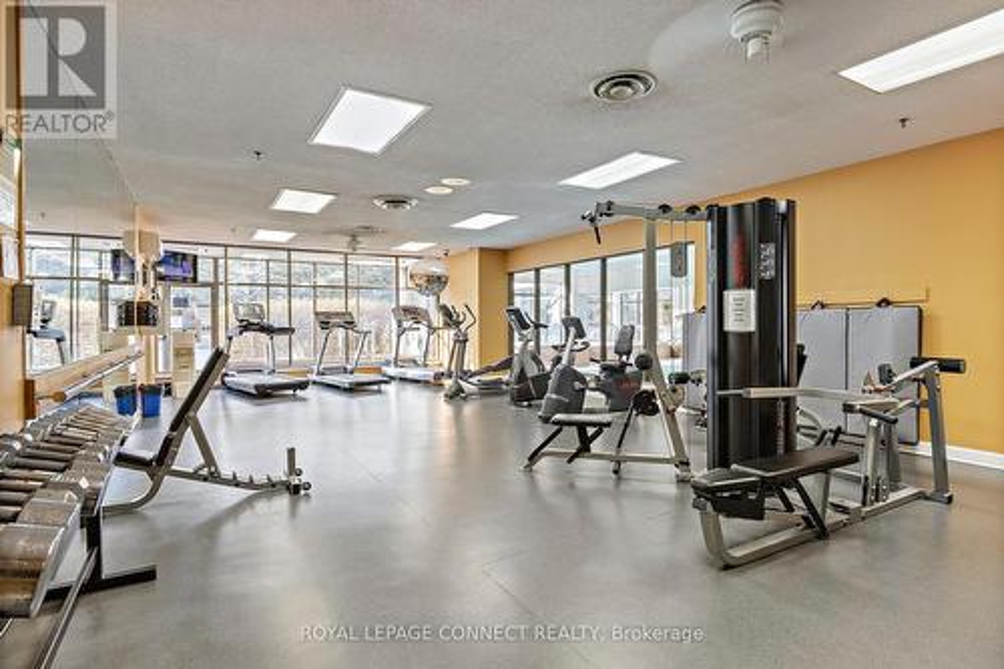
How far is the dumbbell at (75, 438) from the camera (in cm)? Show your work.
Edge pixels: (13, 435), (124, 432)
Physical span ~ 37.8 cm
Span in pixels = sqrt((124 - 13)**2 + (435 - 432)**2) = 111 px
Focal length ~ 520 px
Depth = focal length * physical span / span in pixels = 520 * 37.8 / 111 = 177.1 cm
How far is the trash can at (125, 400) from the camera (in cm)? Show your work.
Edge pixels: (125, 385), (125, 415)
Physical span ~ 36.9 cm
Span in pixels = 415 - 385 = 30 px
Depth = focal length * physical span / span in pixels = 520 * 36.9 / 30 = 639.6 cm
